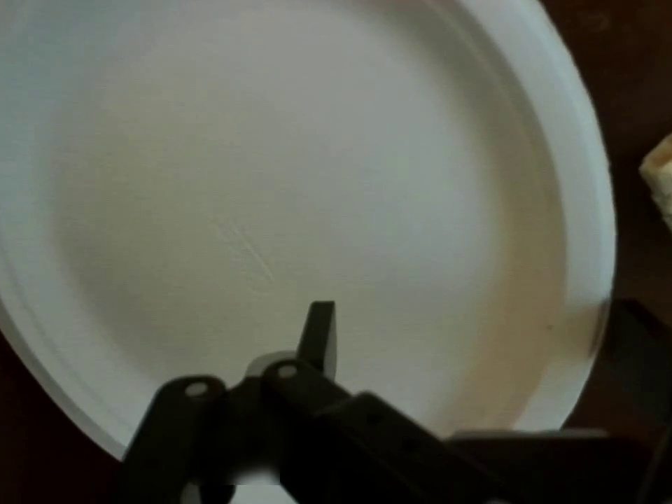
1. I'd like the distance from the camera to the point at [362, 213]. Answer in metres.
about 0.187 metres
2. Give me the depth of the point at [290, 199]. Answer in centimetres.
about 19.4 centimetres
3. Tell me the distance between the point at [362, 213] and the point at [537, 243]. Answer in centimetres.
about 6.2 centimetres
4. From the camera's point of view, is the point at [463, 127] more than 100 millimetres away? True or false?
true
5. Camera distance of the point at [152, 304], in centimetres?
about 23.4 centimetres
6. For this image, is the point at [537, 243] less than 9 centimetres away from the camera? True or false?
false
